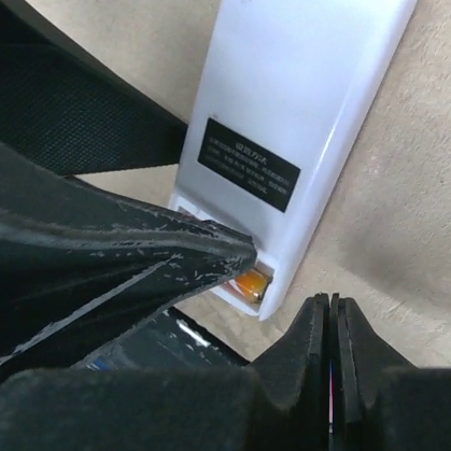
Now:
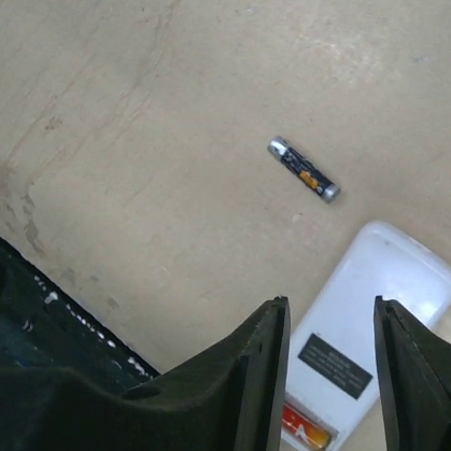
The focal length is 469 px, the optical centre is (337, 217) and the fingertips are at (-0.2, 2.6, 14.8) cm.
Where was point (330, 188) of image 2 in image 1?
out of view
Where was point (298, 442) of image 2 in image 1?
[230, 294]
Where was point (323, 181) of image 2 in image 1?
out of view
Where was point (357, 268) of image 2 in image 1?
out of view
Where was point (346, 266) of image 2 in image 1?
out of view
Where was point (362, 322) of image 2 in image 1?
[269, 80]
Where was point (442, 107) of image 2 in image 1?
out of view
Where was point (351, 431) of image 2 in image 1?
[290, 266]
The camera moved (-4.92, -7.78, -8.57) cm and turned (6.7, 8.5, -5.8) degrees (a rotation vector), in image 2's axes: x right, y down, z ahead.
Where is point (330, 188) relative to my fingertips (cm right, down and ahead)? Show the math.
In image 1: out of view, so can't triangulate
Depth ~ 22.9 cm
Right of the camera = (x - centre x) * depth / focal length = (330 - 337) * 22.9 / 469 = -0.3 cm
Down from the camera = (y - centre y) * depth / focal length = (188 - 217) * 22.9 / 469 = -1.4 cm
Offset = (right, down, depth) - fingertips = (-0.3, -1.4, 22.9) - (-0.2, 2.6, 14.8) = (-0.1, -4.0, 8.1) cm
If I closed now, would that point be between the fingertips? no
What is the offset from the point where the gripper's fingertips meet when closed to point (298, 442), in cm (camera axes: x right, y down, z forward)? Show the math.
In image 1: (230, 294)
Lens distortion: small
Without the rotation = (230, 294) rotated by (-6.7, -8.5, 5.8) degrees = (139, 341)
Shift in x = 139 - 298 = -159 px
Pixels from centre = 139 - 337 = -198 px
Depth = (focal length * move right - pixels from centre * move ahead) / shift = (469 * (-4.92) - (-198) * (-8.57)) / (-159) = (-2307.48 - 1696.86) / (-159) = -4004.34 / (-159) = 25.2 cm
Right of the camera = (x - centre x) * depth / focal length = (298 - 337) * 25.2 / 469 = -2.1 cm
Down from the camera = (y - centre y) * depth / focal length = (442 - 217) * 25.2 / 469 = 12.1 cm
Offset = (right, down, depth) - fingertips = (-2.1, 12.1, 25.2) - (-0.2, 2.6, 14.8) = (-1.9, 9.5, 10.4) cm
If I closed now, would that point be between the fingertips? no
